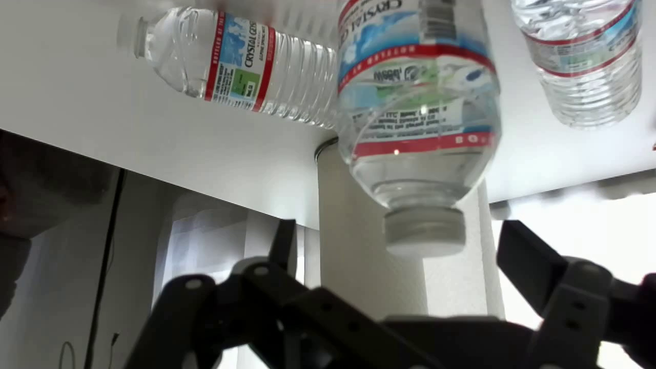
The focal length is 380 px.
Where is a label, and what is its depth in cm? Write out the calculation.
Position in the image: (244, 39)
Endpoints: (232, 105), (249, 20)
Apparent span = sqrt((249 - 232)^2 + (105 - 20)^2) = 87 px
True span: about 6.1 cm
Depth = focal length * true span / apparent span = 380 * 6.1 / 87 = 26.6 cm
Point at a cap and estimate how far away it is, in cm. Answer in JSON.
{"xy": [133, 26], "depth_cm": 25.0}
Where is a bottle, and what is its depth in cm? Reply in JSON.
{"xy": [581, 31], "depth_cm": 20.9}
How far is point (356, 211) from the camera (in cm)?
42.1
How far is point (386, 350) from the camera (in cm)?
7.4
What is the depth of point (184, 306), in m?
0.096
